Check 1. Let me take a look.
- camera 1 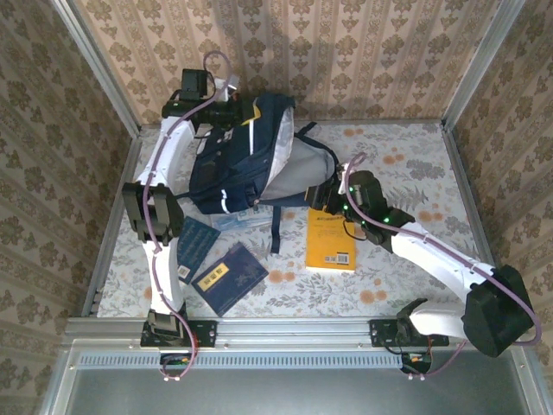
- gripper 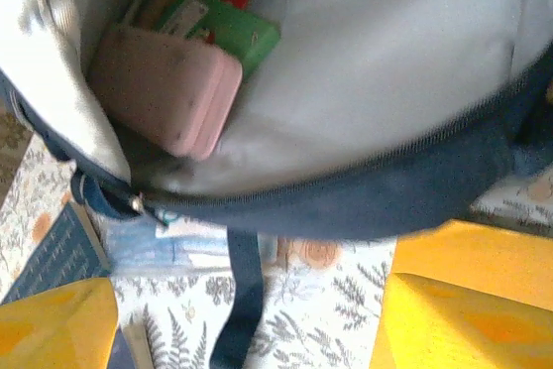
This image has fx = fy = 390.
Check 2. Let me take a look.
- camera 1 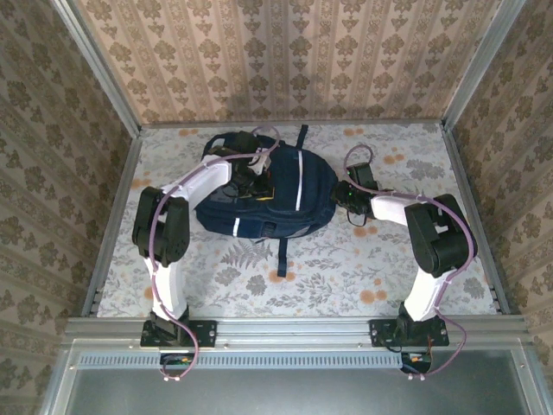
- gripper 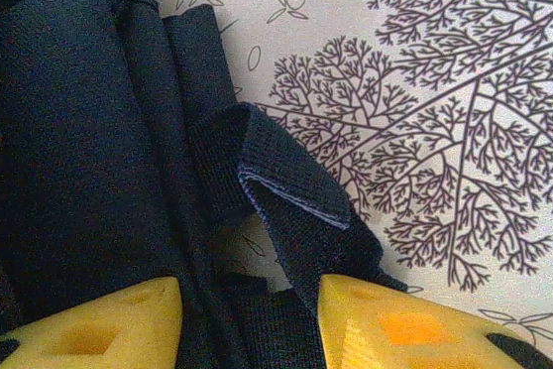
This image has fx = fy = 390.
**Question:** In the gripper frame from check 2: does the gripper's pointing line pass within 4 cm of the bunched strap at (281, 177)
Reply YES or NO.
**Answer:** YES

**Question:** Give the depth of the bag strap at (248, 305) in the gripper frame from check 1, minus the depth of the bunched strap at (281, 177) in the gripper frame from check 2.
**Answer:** 20.4 cm

